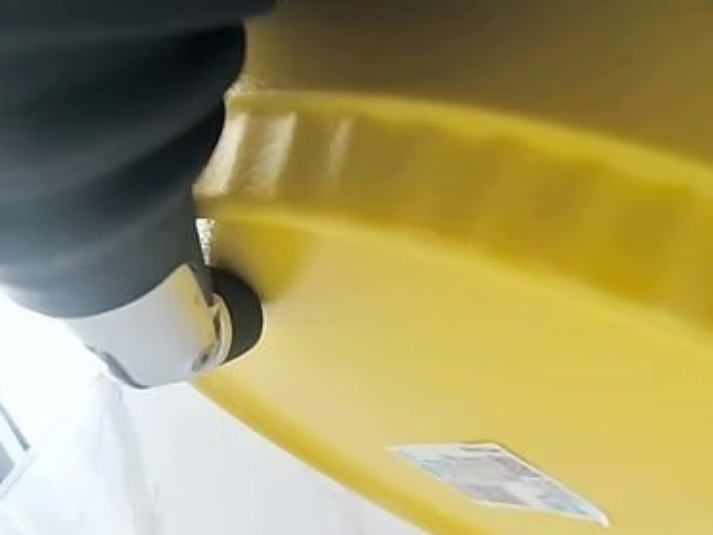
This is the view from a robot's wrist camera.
Checking: how far is the point at x=443, y=167 from my camera right now?
6.9 centimetres.
Checking: how far is the point at x=144, y=179 from my camera right now?
6.5 centimetres.
Checking: how far is the point at x=554, y=277 from my camera right now?
6.3 centimetres.
Checking: how far is the point at x=702, y=238 from my camera right now?
6.1 centimetres.
Checking: how far is the point at x=265, y=54 from my camera right now?
8.3 centimetres.
